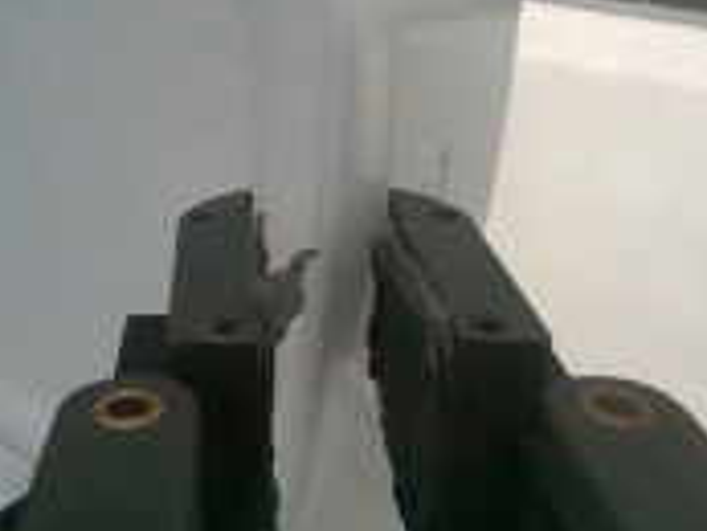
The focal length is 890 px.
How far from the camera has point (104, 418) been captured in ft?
0.214

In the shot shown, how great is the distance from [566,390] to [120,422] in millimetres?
35

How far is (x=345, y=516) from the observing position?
1.231 feet

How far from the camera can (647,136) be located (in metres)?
0.530

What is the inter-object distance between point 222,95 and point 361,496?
0.959 ft

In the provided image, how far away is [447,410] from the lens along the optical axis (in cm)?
7.6

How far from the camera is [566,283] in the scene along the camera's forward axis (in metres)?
0.461

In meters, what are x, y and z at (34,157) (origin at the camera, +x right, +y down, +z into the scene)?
(-0.056, -0.019, 0.150)

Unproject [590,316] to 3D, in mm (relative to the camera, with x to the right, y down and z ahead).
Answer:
(111, 24, 444)

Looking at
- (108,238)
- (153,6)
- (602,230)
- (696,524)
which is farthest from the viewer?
(602,230)

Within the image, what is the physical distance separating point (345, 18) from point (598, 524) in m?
0.057

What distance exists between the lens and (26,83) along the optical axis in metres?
0.142

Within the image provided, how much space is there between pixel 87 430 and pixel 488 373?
3.2cm

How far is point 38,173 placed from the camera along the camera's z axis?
0.152 meters

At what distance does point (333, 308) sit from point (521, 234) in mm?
395

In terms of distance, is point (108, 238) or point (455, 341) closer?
point (455, 341)

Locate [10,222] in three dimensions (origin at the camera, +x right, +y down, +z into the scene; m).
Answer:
(-0.064, -0.008, 0.160)

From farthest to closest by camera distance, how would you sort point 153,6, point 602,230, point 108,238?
point 602,230, point 108,238, point 153,6

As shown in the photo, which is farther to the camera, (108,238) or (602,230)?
(602,230)

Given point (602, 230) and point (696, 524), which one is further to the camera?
point (602, 230)

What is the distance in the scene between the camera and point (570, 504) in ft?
0.212

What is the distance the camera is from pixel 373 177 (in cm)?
10.4

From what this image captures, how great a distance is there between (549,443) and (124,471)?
0.103 feet
